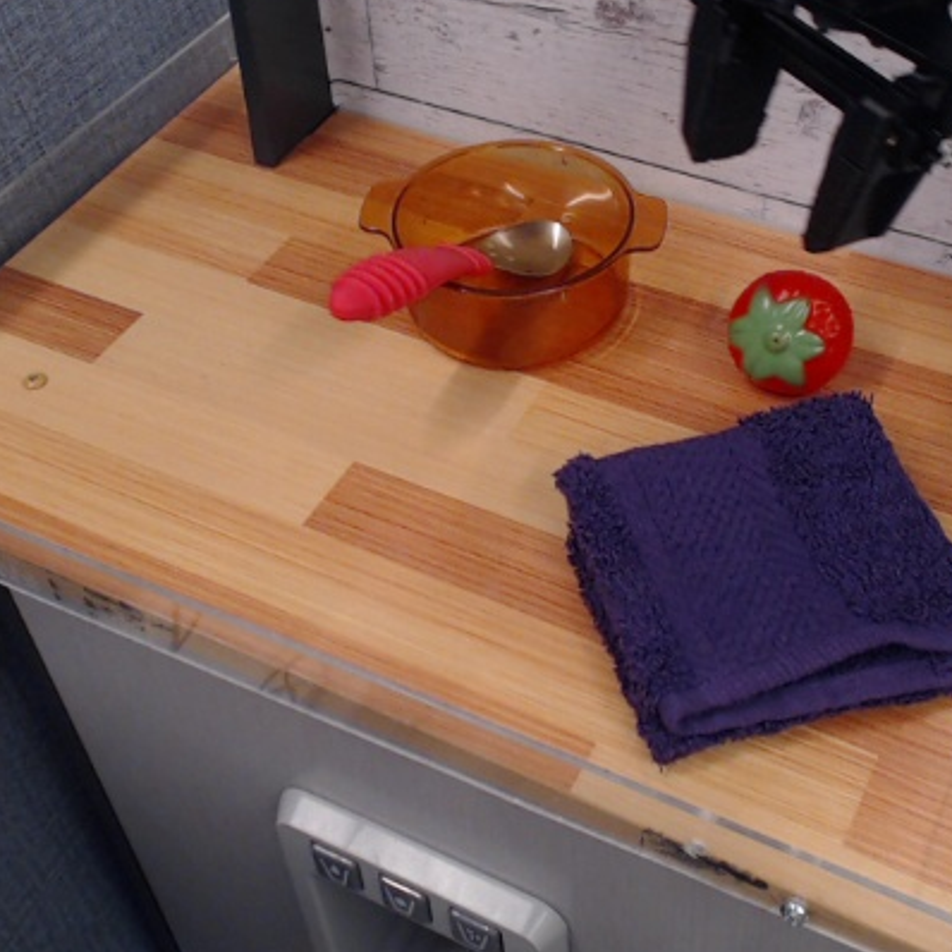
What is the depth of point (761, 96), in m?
0.439
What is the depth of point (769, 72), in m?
0.434
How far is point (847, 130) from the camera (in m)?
0.382
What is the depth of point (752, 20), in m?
0.413
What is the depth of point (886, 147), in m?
0.376
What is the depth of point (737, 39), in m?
0.417
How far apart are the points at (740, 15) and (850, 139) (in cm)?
5.6
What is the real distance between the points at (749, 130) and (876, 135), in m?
0.078
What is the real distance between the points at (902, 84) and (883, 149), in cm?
1.7
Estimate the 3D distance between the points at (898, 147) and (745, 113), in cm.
7.2
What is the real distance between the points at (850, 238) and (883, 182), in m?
0.018
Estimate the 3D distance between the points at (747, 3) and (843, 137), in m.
0.056
